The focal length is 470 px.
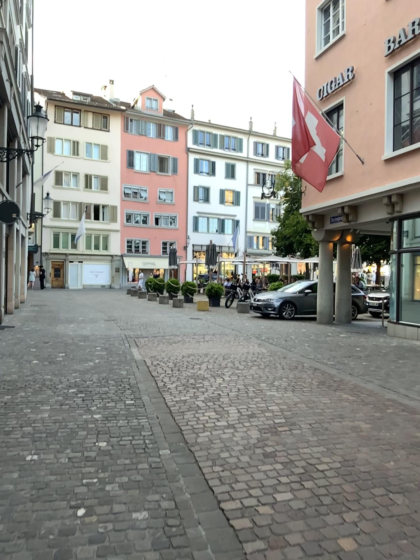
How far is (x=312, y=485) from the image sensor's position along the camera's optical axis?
3.09 m

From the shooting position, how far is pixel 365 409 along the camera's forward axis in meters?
4.84

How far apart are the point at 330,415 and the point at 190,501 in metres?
2.15

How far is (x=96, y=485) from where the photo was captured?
3.11 meters

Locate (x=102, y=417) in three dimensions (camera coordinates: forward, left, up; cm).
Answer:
(452, 103, -139)

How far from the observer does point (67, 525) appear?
8.52ft

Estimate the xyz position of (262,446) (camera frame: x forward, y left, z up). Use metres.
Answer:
(3.83, -0.44, -1.41)

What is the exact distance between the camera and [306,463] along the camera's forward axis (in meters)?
3.46

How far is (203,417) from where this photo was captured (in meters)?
4.57

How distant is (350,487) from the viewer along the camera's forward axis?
10.0ft

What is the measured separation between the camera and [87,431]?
4.16 metres

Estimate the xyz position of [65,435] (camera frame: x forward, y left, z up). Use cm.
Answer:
(402, 123, -139)

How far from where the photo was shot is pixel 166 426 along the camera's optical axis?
4348mm

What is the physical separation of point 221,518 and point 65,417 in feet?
7.33

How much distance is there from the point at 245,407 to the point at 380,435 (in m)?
1.38
